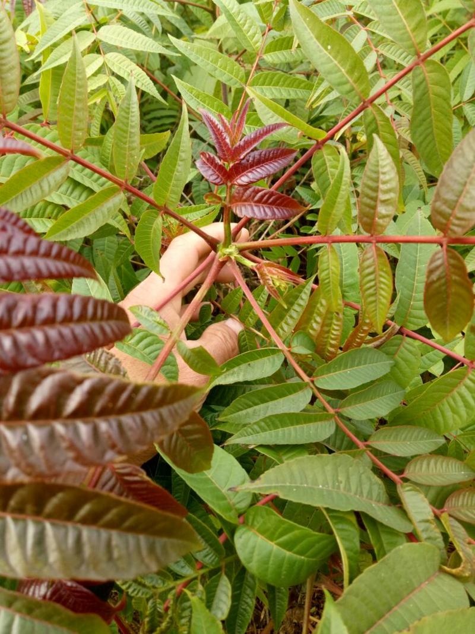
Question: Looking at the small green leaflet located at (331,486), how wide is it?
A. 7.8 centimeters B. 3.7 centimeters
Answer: B

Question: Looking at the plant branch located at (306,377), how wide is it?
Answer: 0.6 centimeters

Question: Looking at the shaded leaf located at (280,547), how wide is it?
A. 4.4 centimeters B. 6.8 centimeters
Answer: A

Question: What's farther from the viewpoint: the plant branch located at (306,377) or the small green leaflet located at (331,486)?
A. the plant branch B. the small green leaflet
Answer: A

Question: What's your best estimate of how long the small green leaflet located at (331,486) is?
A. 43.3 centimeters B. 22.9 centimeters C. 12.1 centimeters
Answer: C

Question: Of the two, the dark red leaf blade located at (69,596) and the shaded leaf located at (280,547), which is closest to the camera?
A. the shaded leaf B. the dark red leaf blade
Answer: B

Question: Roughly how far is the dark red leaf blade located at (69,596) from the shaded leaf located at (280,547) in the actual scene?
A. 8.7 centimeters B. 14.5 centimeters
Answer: B

